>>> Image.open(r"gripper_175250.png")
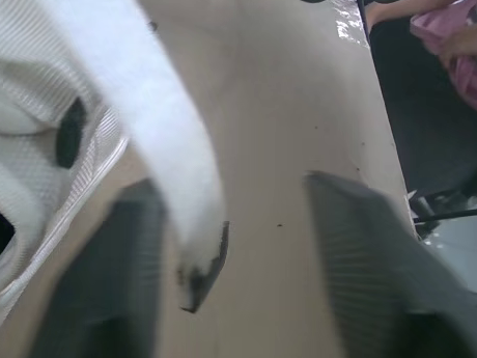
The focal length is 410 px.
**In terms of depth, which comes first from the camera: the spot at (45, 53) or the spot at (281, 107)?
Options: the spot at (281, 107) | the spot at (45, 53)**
the spot at (45, 53)

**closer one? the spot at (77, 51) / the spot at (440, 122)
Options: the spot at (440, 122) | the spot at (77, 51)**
the spot at (77, 51)

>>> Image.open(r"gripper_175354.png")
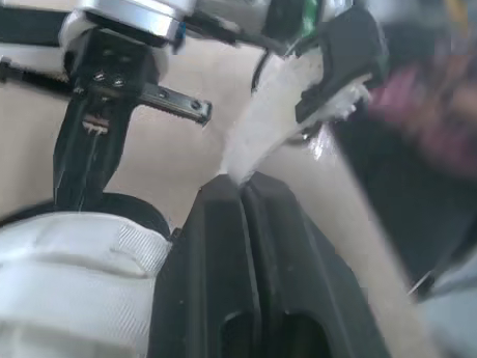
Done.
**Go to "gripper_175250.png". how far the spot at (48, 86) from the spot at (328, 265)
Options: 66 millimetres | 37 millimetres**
66 millimetres

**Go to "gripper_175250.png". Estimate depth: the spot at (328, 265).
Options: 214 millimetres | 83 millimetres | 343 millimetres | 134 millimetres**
83 millimetres

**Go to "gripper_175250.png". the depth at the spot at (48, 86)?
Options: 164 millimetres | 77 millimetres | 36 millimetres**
77 millimetres

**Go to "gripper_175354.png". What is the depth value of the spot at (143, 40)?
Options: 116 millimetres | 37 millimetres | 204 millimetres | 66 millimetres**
204 millimetres

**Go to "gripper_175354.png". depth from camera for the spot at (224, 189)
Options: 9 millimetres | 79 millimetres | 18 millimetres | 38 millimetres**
79 millimetres

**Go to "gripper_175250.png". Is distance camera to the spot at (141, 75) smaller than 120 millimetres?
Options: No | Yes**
Yes

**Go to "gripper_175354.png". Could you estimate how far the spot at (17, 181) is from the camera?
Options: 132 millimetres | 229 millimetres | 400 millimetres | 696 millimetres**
229 millimetres

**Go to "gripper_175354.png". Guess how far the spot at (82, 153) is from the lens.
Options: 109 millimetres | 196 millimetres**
196 millimetres

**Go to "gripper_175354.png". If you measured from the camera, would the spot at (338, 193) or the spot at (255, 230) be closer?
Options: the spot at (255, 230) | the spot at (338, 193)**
the spot at (255, 230)

